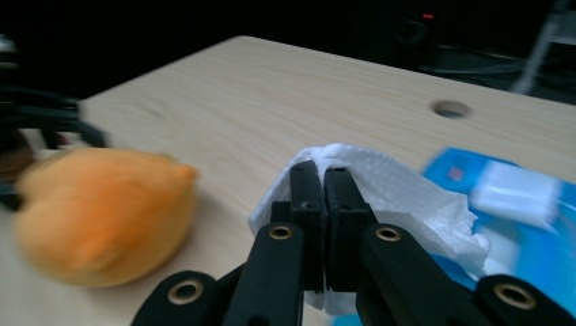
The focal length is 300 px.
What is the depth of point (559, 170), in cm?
28.8
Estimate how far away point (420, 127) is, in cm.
36.6
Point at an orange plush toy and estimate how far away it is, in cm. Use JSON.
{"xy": [102, 223], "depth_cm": 20.1}
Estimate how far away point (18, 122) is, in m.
0.265
